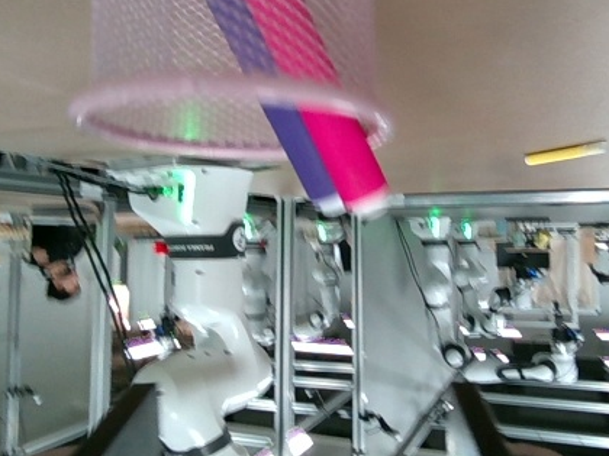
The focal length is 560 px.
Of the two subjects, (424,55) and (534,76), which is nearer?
(424,55)

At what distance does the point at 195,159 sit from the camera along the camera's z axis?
831 millimetres

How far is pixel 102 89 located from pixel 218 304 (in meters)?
0.79

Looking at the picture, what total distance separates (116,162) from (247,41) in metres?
0.80

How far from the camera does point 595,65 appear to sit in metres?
0.38

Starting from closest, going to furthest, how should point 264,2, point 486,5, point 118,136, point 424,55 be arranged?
1. point 264,2
2. point 118,136
3. point 486,5
4. point 424,55

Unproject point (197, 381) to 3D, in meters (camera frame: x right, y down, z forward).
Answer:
(-0.152, 0.220, 0.836)

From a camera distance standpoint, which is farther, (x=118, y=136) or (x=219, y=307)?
(x=219, y=307)

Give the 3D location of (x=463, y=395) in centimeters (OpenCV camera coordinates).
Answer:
(4.0, 4.2, 14.2)

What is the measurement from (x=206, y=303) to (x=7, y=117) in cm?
41.3

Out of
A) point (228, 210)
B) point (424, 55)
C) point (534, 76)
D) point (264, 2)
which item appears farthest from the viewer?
point (228, 210)

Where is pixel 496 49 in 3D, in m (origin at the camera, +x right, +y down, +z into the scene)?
(0.125, -0.116, 0.351)

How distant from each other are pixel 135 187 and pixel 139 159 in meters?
0.09

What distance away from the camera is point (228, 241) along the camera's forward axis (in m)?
0.89

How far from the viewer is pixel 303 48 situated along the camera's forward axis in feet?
0.40

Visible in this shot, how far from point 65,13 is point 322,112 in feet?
0.74

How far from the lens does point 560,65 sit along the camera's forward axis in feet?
1.25

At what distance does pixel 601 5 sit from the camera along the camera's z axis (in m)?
0.28

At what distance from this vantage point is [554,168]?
0.99 metres

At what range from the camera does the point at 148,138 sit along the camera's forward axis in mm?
184

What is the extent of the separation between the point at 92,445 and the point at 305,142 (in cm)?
8.7

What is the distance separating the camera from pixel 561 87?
43.8 cm
